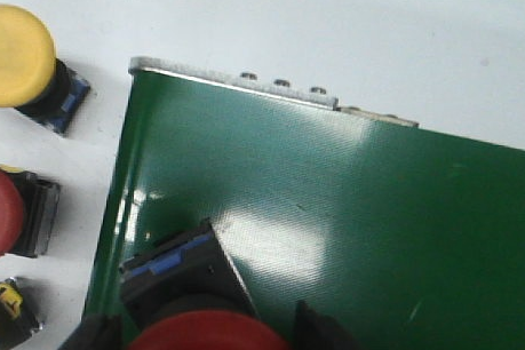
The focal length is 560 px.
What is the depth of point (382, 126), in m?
0.215
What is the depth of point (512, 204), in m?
0.216
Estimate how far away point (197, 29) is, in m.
0.283
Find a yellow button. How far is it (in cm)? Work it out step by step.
Pixel: (4, 52)
Endpoints: (3, 5), (3, 105)
Span in pixels = 105 - 5 = 100 px
Physical span: about 3.6 cm
Distance from the camera = focal length * physical span / span in pixels = 560 * 3.6 / 100 = 20.2 cm
